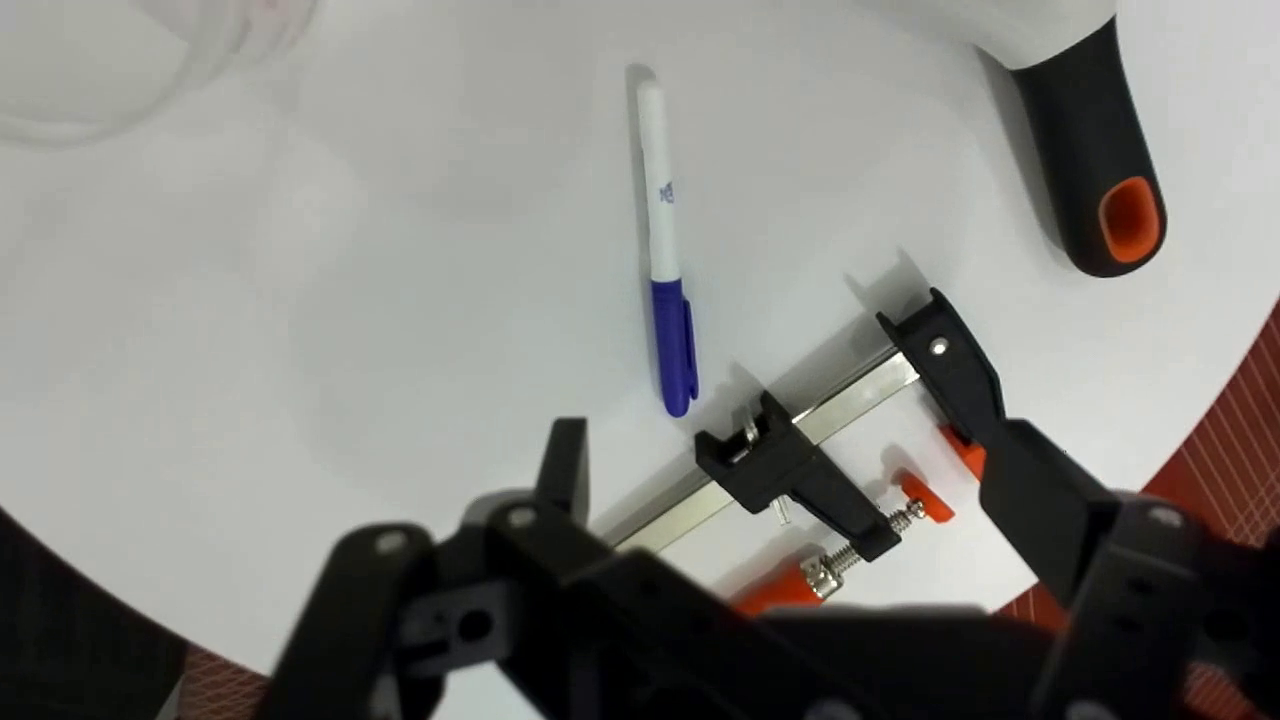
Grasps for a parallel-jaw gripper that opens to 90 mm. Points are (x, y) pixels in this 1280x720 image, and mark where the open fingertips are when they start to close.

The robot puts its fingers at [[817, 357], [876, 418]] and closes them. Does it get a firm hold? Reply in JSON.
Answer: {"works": true}

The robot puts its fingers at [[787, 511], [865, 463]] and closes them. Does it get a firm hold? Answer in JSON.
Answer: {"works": true}

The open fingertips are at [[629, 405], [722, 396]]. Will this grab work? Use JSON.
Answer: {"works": false, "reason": "off_balance"}

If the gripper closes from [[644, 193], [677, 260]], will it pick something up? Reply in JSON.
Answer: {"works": false, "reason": "too_narrow"}

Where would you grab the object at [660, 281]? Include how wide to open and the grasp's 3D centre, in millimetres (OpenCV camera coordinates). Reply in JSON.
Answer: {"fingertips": [[623, 267], [703, 257]], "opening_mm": 33, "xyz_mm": [7, -41, 297]}

